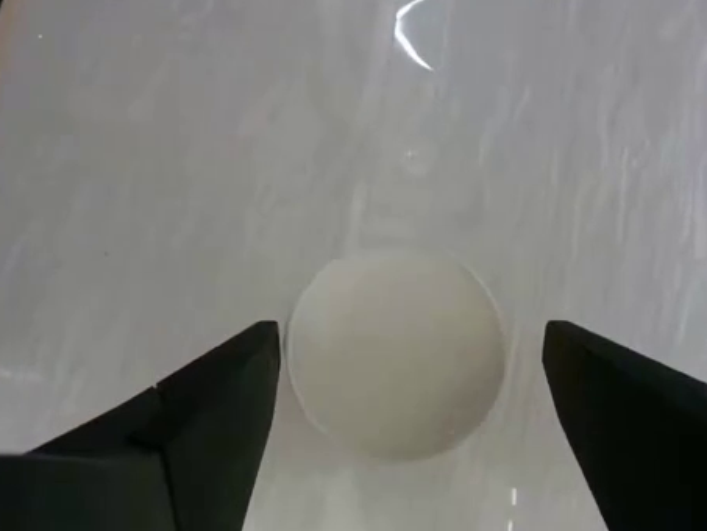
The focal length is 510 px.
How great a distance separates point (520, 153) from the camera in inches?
6.71

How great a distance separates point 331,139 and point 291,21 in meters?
0.05

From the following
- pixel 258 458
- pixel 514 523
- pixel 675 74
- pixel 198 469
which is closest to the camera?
pixel 198 469

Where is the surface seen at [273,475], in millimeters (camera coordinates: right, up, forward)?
(-24, -65, 158)

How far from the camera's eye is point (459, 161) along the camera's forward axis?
0.17m

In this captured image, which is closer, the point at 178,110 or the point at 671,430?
the point at 671,430

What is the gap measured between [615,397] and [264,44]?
16.4cm

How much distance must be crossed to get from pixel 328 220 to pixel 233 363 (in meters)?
0.09

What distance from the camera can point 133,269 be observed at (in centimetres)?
17.3

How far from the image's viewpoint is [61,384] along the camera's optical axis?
16.8 cm

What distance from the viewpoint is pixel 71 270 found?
0.572ft

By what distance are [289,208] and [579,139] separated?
0.10 m

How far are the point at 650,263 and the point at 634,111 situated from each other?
53 millimetres

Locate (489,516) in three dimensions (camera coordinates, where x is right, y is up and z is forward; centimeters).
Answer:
(4.1, -7.6, 15.1)

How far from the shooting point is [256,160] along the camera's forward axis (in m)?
0.18

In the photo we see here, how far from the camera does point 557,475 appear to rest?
0.497 ft

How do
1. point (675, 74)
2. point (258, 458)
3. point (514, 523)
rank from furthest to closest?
point (675, 74)
point (514, 523)
point (258, 458)

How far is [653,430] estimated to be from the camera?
0.07 m

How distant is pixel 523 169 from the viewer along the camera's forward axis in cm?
16.9

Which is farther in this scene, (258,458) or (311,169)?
(311,169)

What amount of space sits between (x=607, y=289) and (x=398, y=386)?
0.10 meters

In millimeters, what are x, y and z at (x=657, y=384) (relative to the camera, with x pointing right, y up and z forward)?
(46, -18, 74)
